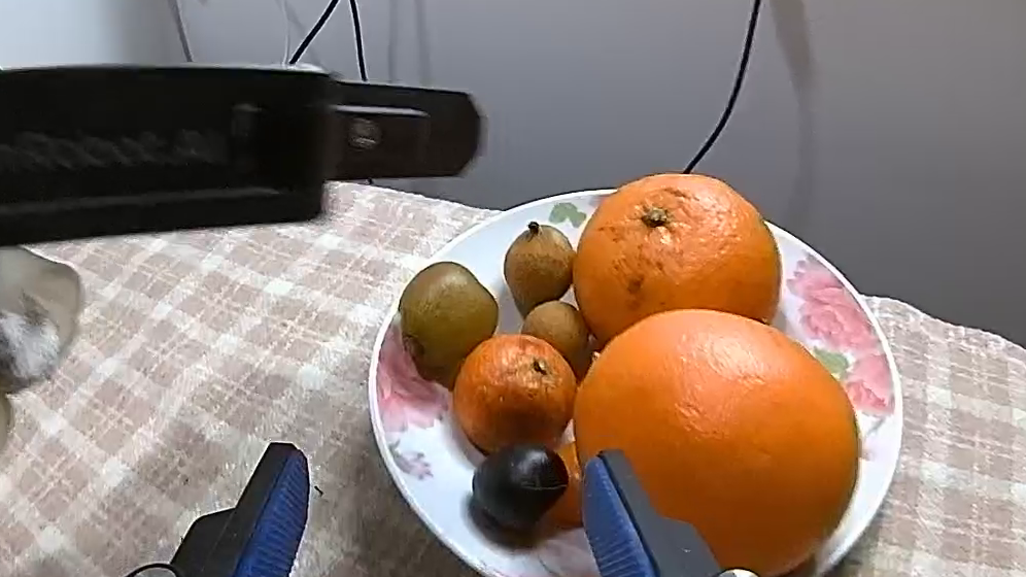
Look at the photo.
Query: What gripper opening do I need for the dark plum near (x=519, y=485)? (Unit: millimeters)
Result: 21 mm
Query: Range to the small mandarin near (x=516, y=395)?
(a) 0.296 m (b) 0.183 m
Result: b
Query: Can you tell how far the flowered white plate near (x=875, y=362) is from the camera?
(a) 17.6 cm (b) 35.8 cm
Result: a
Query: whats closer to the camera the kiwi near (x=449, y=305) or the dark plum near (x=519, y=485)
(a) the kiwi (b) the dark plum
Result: b
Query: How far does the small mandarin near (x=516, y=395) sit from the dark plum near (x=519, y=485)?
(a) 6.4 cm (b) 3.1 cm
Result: b
